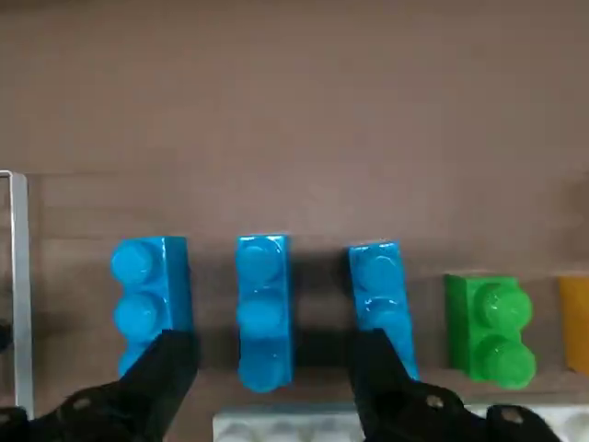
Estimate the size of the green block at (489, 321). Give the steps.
Actual size: about 6.1 cm
Edge pixels: (487, 277), (494, 383)
Size in the image = sqrt((494 - 487)^2 + (383 - 277)^2) = 106 px
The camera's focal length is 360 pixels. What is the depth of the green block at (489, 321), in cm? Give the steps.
Distance from the camera = focal length * actual size / size in the image = 360 * 6.1 / 106 = 20.7 cm
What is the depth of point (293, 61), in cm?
27.1
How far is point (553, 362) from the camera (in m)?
0.246
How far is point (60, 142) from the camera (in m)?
0.279
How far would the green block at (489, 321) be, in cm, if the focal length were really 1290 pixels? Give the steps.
Distance from the camera = focal length * actual size / size in the image = 1290 * 6.1 / 106 = 74.2 cm
